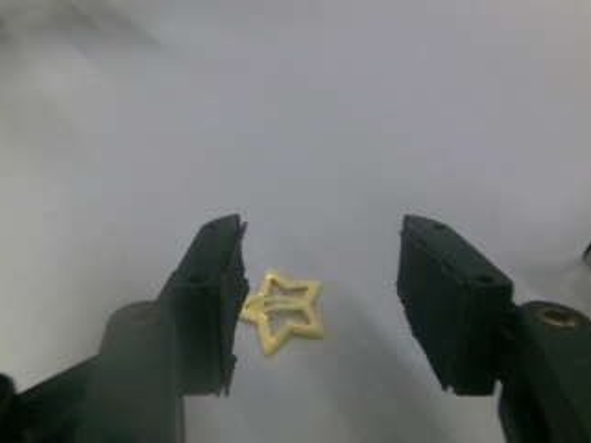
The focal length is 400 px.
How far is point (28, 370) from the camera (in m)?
0.13
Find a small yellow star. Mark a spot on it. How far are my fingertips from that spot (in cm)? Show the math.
Where the fingertips would meet: pixel (317, 244), depth ~ 11.2 cm
Small yellow star: pixel (283, 311), depth ~ 13.3 cm
Ahead = object depth - fingertip depth = 13.3 - 11.2 = 2.1 cm
Right of the fingertips ~ -1.0 cm
Down from the fingertips ~ 2.3 cm
Straight-line distance = sqrt(ahead**2 + right**2 + down**2) = sqrt(2.1**2 + (-1.0)**2 + 2.3**2) = 3.3 cm
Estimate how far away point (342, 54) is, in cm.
23.7
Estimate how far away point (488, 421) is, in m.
0.11
